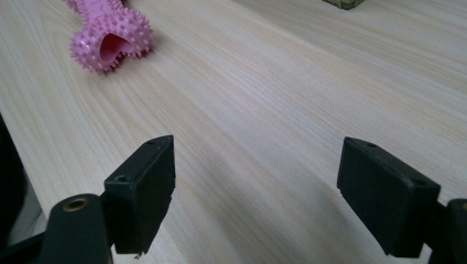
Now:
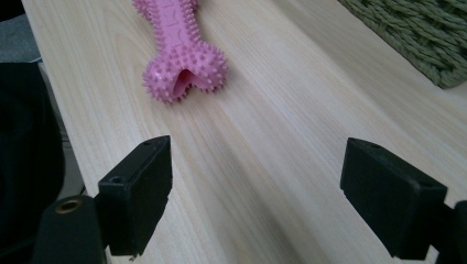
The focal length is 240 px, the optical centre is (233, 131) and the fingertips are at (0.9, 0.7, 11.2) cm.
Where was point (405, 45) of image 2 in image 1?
out of view
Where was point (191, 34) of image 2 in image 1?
[112, 5]
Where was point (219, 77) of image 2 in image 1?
[142, 35]
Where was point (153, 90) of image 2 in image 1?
[80, 57]
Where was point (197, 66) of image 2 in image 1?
[118, 26]
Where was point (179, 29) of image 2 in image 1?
[102, 4]
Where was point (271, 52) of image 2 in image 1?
[195, 15]
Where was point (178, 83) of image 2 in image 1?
[106, 48]
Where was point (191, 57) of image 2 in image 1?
[111, 21]
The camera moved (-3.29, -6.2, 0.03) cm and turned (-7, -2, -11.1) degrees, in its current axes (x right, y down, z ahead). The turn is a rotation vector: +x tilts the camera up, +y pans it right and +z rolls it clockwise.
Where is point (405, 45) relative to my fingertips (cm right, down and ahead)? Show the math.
Same point in image 1: out of view, so can't triangulate
Depth ~ 16.7 cm
Right of the camera ~ 12.1 cm
Down from the camera ~ -6.1 cm
From the fingertips = (right, down, depth) - fingertips = (12.1, -6.1, 16.7) - (0.9, 0.7, 11.2) = (11.2, -6.8, 5.5) cm
Between the fingers? no
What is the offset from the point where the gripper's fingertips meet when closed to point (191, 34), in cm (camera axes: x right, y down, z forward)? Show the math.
Same point in image 1: (112, 5)
Lens distortion: small
With the camera's turn undone = (112, 5) rotated by (7, 2, 11.1) degrees = (144, -55)
Parallax in y = -55 - 34 = -89 px
Pixels from centre = -55 - 131 = -186 px
Depth = (focal length * move down - pixels from centre * move ahead) / parallax = (240 * (-6.2) - (-186) * 0.03) / (-89) = (-1488 - (-5.58)) / (-89) = -1482.42 / (-89) = 16.7 cm
Right of the camera = (x - centre x) * depth / focal length = (191 - 233) * 16.7 / 240 = -2.9 cm
Down from the camera = (y - centre y) * depth / focal length = (34 - 131) * 16.7 / 240 = -6.7 cm
From the fingertips = (right, down, depth) - fingertips = (-2.9, -6.7, 16.7) - (0.9, 0.7, 11.2) = (-3.8, -7.4, 5.5) cm
Between the fingers? no
